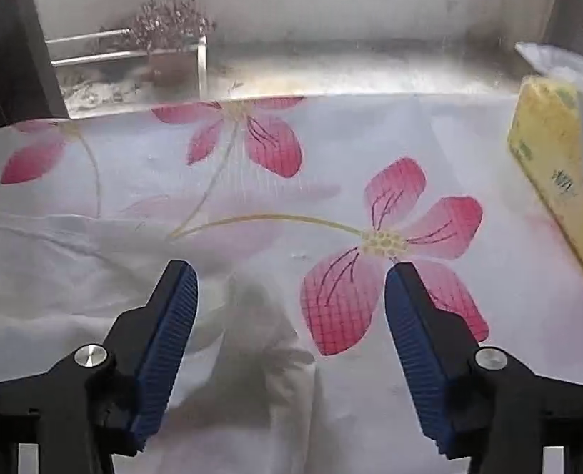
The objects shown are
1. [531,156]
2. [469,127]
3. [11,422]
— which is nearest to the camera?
[11,422]

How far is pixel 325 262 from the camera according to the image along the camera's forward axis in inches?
7.72

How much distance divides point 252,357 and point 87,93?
1608 millimetres

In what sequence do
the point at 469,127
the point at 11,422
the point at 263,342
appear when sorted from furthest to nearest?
the point at 469,127 > the point at 263,342 > the point at 11,422

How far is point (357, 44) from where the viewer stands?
5.666 ft

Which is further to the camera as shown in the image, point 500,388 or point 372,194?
point 372,194

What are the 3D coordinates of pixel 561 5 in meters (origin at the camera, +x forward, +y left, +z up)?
(1.413, -1.157, 0.924)

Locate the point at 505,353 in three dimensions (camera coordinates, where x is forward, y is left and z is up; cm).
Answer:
(8.5, -4.5, -2.7)

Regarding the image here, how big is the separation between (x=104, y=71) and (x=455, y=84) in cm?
139.4

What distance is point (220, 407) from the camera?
0.16m

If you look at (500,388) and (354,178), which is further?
(354,178)

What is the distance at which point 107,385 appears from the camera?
3.17 inches

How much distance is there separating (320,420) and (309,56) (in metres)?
1.70

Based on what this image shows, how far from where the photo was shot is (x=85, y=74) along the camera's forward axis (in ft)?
5.07

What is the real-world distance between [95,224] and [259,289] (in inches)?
3.70

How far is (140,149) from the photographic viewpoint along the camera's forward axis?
244mm

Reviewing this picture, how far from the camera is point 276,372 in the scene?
16.4cm

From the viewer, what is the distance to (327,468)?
0.469ft

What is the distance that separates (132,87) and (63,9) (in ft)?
1.53

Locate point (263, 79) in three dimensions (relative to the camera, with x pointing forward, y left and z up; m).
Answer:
(1.545, 0.105, 0.575)

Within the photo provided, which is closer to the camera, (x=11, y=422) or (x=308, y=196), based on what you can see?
(x=11, y=422)

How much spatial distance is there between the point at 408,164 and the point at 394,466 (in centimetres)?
15.4

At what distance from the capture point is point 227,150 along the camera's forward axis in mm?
243
